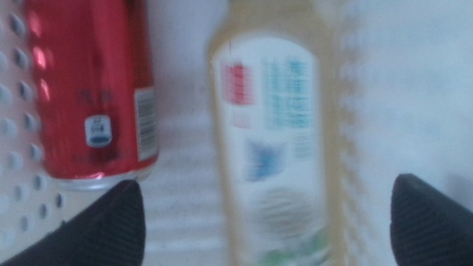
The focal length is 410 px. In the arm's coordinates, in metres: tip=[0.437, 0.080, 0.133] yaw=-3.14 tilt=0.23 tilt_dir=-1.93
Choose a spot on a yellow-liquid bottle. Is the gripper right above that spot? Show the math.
Yellow-liquid bottle: pixel (271, 114)
Spot straight below the gripper: (253, 160)
Offset right in the image ≈ 0.008 m
Offset up in the image ≈ 0.020 m
Image right, in the arm's axes = (cos(yaw), sin(yaw)) = (cos(-3.14), sin(-3.14)) = (-1.000, -0.002)
Image up, in the arm's axes = (-sin(yaw), cos(yaw)) = (0.002, -1.000)
Move = offset right · image right + offset up · image up = 0.008 · (-1.000, -0.002) + 0.020 · (0.002, -1.000) = (-0.008, -0.020) m
Target = tip + move = (0.437, 0.080) + (-0.008, -0.020) = (0.429, 0.060) m
Length of the move = √((-0.008)² + (-0.020)²) = 0.022 m
Lined up (within 0.02 m)? 0.022 ≥ 0.02, so no
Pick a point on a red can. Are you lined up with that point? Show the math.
Red can: pixel (88, 61)
Spot straight below the gripper: (253, 160)
Offset right in the image ≈ -0.067 m
Offset up in the image ≈ 0.044 m
Image right, in the arm's axes = (cos(yaw), sin(yaw)) = (cos(-3.14), sin(-3.14)) = (-1.000, -0.002)
Image up, in the arm's axes = (-sin(yaw), cos(yaw)) = (0.002, -1.000)
Move = offset right · image right + offset up · image up = -0.067 · (-1.000, -0.002) + 0.044 · (0.002, -1.000) = (0.067, -0.044) m
Target = tip + move = (0.437, 0.080) + (0.067, -0.044) = (0.504, 0.036) m
Length of the move = √(0.067² + (-0.044)²) = 0.080 m
Lined up (within 0.02 m)? 0.080 ≥ 0.02, so no
